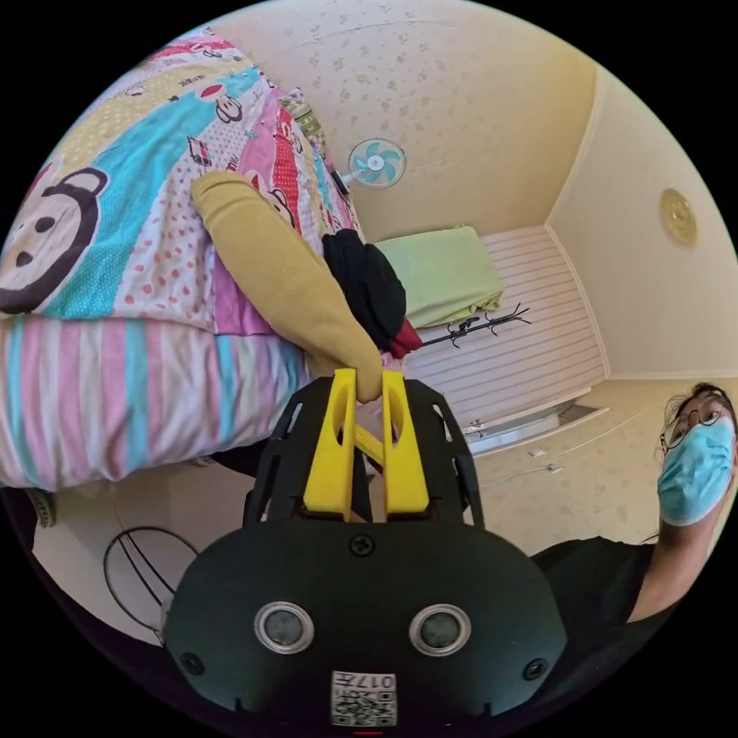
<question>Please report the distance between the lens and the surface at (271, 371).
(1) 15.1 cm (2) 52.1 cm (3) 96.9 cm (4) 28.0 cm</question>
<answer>(4) 28.0 cm</answer>
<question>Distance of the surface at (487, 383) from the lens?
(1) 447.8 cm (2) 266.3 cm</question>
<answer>(2) 266.3 cm</answer>
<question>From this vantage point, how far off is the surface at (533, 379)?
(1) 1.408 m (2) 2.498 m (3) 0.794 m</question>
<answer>(2) 2.498 m</answer>
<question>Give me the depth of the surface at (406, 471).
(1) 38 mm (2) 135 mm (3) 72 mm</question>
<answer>(3) 72 mm</answer>
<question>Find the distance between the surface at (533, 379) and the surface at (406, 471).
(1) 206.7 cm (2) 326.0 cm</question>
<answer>(2) 326.0 cm</answer>
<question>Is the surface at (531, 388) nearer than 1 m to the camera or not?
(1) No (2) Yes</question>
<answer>(1) No</answer>
